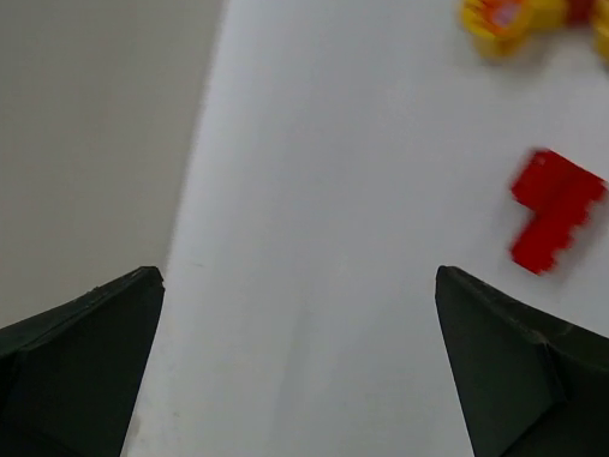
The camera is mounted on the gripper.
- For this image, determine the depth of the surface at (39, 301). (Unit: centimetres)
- About 48 cm
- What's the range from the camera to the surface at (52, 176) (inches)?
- About 18 in
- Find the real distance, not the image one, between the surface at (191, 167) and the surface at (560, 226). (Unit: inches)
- About 16 in
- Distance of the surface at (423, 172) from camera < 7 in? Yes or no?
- No
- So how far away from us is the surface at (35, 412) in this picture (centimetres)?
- About 9 cm
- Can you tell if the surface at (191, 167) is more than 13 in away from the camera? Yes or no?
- Yes
